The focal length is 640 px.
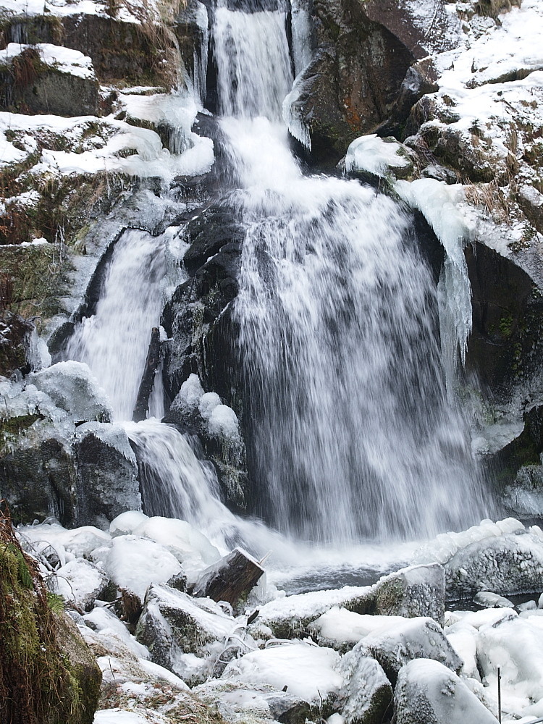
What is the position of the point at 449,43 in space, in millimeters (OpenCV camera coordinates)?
(2662, -4777, 9531)

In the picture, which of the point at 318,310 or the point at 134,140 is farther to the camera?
the point at 134,140

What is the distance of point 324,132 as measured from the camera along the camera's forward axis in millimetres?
10094

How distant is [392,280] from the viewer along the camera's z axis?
7.52 m

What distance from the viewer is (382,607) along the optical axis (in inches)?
140

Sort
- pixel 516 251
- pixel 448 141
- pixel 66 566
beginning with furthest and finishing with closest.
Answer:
pixel 448 141
pixel 516 251
pixel 66 566

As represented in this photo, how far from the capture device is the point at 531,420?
23.3 ft

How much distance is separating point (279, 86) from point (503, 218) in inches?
221

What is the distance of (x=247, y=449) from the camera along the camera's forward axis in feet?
21.7

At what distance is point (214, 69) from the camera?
431 inches

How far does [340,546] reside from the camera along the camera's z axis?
629cm

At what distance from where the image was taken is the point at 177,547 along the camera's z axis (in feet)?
14.0

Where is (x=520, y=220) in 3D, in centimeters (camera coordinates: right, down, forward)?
(278, -158, 712)

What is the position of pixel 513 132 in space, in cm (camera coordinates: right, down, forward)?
(306, -291, 805)

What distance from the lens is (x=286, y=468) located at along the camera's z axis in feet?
22.0

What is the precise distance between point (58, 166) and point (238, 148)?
3115mm

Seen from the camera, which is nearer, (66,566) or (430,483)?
(66,566)

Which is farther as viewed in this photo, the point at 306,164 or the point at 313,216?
the point at 306,164

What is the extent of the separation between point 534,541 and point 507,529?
0.60 metres

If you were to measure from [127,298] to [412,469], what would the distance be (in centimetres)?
385

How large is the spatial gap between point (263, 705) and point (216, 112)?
33.3ft

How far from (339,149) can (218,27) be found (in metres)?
3.28

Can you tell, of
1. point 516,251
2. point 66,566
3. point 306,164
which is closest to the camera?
point 66,566
